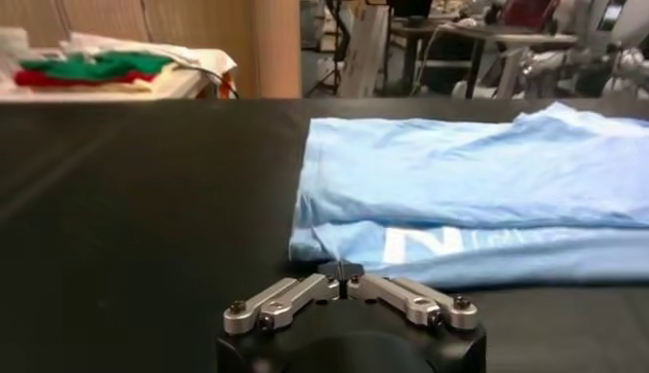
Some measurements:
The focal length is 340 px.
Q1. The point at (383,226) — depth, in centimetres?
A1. 27.8

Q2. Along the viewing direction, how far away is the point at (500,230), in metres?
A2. 0.275

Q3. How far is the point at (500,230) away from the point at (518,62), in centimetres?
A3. 168.3

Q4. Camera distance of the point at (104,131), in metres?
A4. 0.465

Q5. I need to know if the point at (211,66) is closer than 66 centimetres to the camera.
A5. no

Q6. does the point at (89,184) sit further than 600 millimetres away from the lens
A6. no

